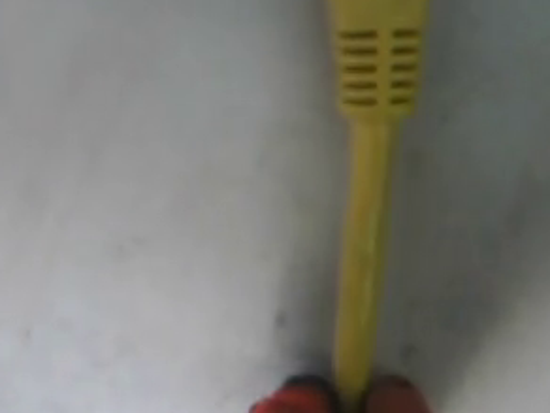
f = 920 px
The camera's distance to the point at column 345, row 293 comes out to one hundred sixteen millimetres.
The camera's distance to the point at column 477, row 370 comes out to one hundred twenty-seven millimetres.
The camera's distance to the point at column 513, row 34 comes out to one hundred fourteen millimetres.
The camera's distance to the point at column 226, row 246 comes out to one hundred twenty-one millimetres.
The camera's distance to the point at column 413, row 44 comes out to one hundred four millimetres.
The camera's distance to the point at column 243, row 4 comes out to one hundred thirteen millimetres.
